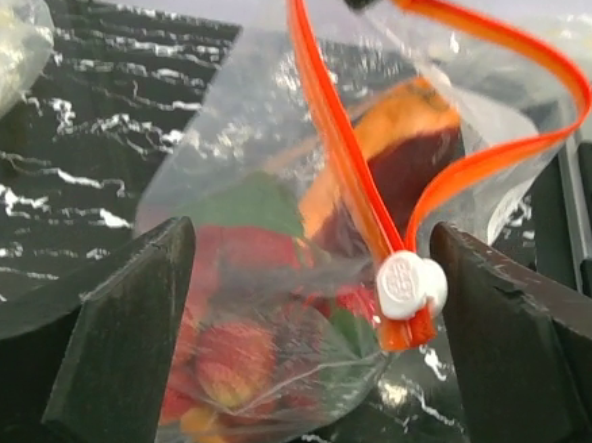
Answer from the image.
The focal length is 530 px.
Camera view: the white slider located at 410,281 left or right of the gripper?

right

